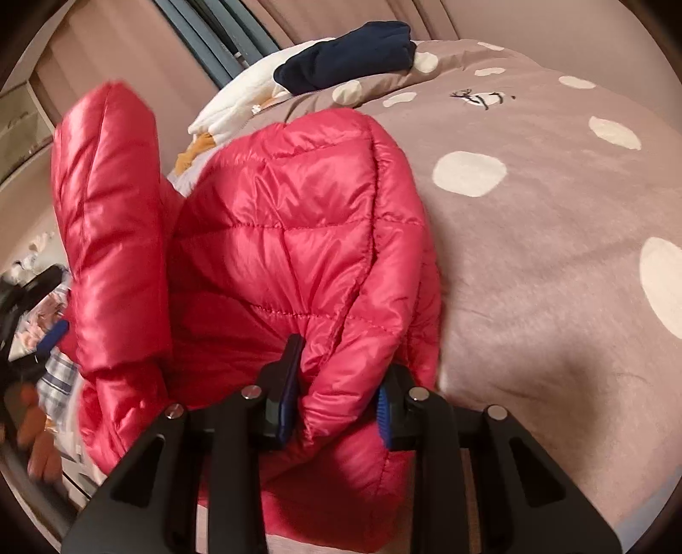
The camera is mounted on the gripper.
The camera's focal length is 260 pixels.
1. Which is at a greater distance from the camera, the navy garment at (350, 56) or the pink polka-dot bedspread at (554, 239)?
the navy garment
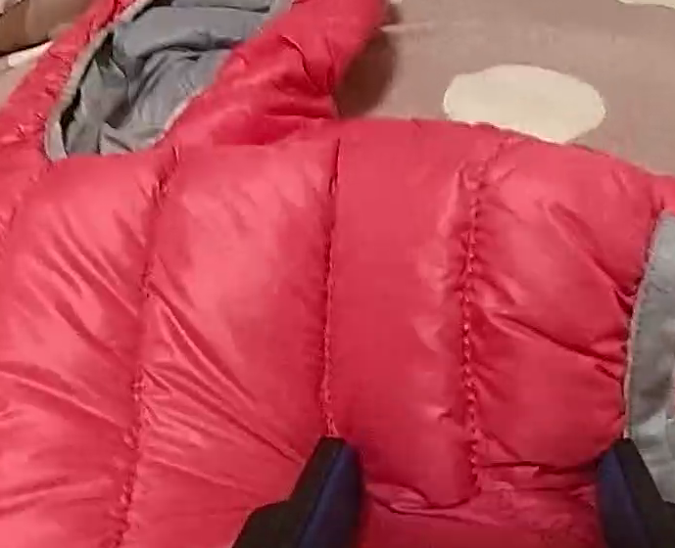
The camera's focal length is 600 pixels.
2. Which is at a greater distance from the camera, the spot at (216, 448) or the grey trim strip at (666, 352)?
the spot at (216, 448)
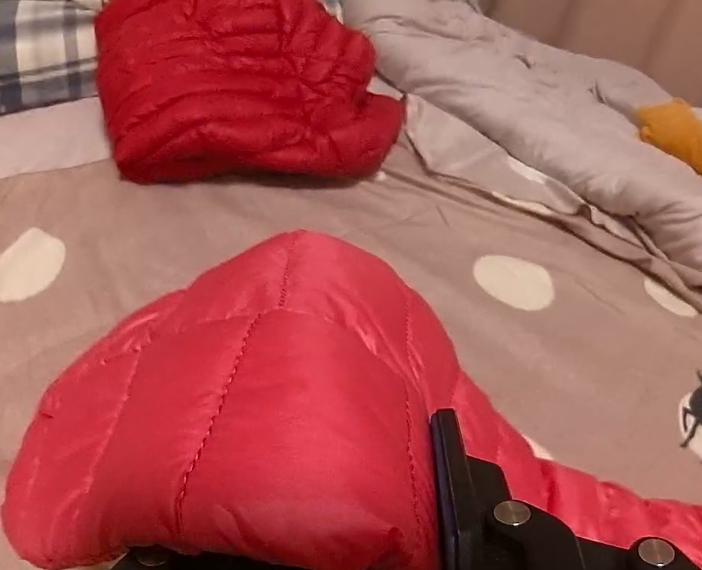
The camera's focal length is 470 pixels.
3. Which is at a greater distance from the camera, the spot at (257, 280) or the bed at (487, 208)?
the bed at (487, 208)
